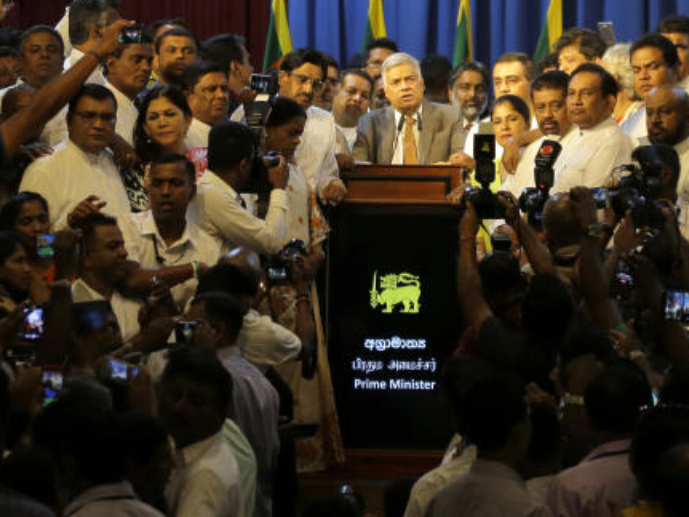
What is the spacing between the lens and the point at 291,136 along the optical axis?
7579 mm

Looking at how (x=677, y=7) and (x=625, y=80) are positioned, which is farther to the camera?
(x=677, y=7)

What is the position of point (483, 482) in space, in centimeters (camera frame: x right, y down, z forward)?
(32, 51, 420)

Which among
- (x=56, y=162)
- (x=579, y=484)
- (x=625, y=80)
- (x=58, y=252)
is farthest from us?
(x=625, y=80)

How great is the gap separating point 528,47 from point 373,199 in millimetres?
6567

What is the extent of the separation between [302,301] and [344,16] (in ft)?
24.6

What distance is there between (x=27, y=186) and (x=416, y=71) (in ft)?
10.4

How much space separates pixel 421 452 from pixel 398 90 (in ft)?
7.23

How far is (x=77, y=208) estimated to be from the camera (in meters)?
5.93

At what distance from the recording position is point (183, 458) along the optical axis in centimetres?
507

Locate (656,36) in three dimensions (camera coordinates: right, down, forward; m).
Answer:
(1.44, -1.02, 8.51)

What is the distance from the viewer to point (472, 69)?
10.1m

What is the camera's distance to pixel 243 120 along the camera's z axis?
8585mm

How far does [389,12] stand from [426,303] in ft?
22.4

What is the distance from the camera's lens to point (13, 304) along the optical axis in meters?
5.41

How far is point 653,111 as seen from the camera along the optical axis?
7.34 meters

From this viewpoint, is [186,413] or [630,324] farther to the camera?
[630,324]

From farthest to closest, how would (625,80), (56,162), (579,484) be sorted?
1. (625,80)
2. (56,162)
3. (579,484)

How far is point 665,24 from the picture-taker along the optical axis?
31.4 feet

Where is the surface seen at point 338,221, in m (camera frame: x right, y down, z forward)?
(-0.03, -0.16, 7.97)

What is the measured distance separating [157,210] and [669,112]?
213 cm

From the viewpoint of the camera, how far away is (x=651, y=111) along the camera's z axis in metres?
7.34

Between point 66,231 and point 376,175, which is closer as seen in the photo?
point 66,231
